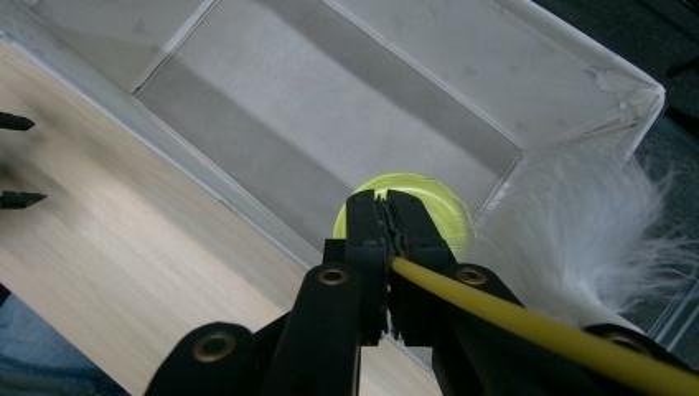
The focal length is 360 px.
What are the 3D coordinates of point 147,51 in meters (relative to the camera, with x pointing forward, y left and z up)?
(0.452, 0.256, 0.185)

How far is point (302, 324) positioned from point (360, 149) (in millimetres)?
405

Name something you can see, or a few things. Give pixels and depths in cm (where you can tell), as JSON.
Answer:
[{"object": "disc", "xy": [449, 212]}, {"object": "thin yellow rod", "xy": [501, 314], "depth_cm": 6.0}, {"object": "box", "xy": [526, 78], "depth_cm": 36.1}, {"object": "white feather", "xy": [582, 240]}]

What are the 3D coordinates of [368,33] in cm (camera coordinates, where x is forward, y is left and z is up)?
(47.1, -2.6, 21.6)

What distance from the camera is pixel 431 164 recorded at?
457 mm

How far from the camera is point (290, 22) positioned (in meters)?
0.473

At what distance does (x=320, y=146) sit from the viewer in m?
0.458

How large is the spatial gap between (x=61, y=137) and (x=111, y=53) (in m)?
0.147

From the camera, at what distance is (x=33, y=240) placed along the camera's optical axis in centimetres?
45.0

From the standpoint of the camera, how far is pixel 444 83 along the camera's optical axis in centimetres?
46.2

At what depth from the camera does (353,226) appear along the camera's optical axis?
9.6 cm

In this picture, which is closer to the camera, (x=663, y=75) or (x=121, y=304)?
(x=121, y=304)

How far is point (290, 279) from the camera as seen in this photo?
447mm

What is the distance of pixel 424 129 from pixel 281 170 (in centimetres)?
19.0

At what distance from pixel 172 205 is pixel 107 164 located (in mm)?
102

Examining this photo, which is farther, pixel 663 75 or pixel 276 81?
pixel 663 75

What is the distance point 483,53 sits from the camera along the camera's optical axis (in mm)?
374

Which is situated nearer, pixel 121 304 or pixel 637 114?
pixel 637 114
